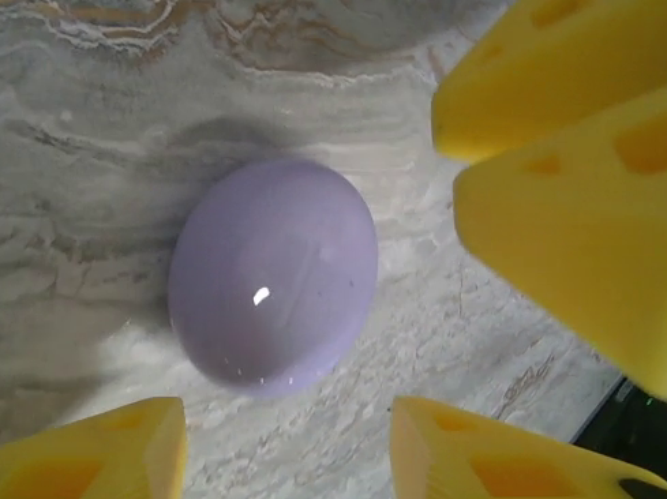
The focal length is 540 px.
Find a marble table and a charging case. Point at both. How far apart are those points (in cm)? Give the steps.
Marble table: at (2, 169), depth ≈ 8.2 cm
Charging case: at (273, 271), depth ≈ 9.8 cm
Difference in the image plane ≈ 4.5 cm
Depth difference = 9.8 - 8.2 = 1.6 cm
Straight-line distance = √(difference in the image plane² + depth difference²) = √(4.5² + 1.6²) = 4.8 cm
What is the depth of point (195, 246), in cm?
9.7
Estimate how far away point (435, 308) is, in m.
0.179
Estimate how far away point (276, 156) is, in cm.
11.8
